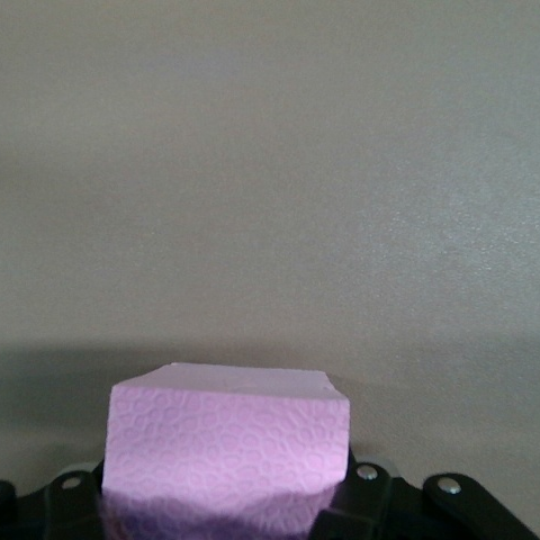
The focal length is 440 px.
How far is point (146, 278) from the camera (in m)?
0.180
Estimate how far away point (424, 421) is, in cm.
16.5
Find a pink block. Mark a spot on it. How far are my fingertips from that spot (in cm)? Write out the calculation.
Where the fingertips would meet: at (238, 430), depth ≈ 16.4 cm
Pink block: at (223, 452), depth ≈ 10.4 cm
Ahead = object depth − fingertip depth = 10.4 − 16.4 = -6.0 cm
Right of the fingertips ≈ 0.0 cm
Down from the fingertips ≈ -1.7 cm
Straight-line distance = √(ahead² + right² + down²) = √((-6.0)² + 0.0² + (-1.7)²) = 6.2 cm
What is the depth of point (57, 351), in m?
0.181
